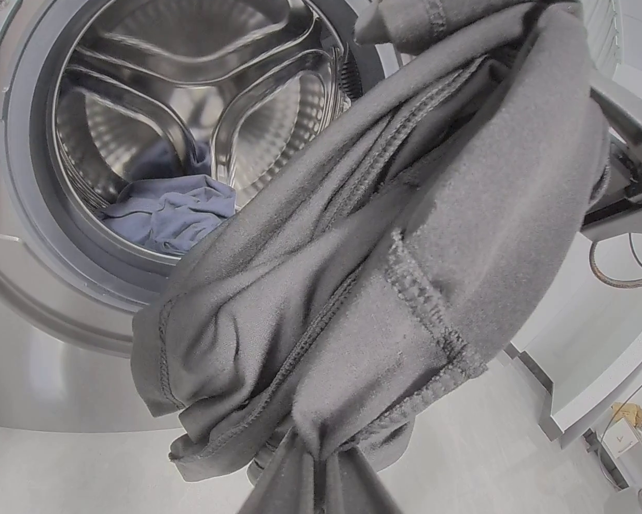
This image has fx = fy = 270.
From the lens, the drum located at x=158, y=92 is about 33.5 centimeters away.
From the lens, point x=228, y=200 is about 39.0 centimeters away.
From the lens, point x=179, y=135 is about 38.8 centimeters away.
From the lens, point x=178, y=239 is about 31.4 centimeters away.
From the lens, point x=131, y=212 is about 34.0 centimeters away.
From the lens, point x=168, y=140 is about 38.9 centimeters away.
The distance between the lens and point x=523, y=431 is 102.7 centimeters.
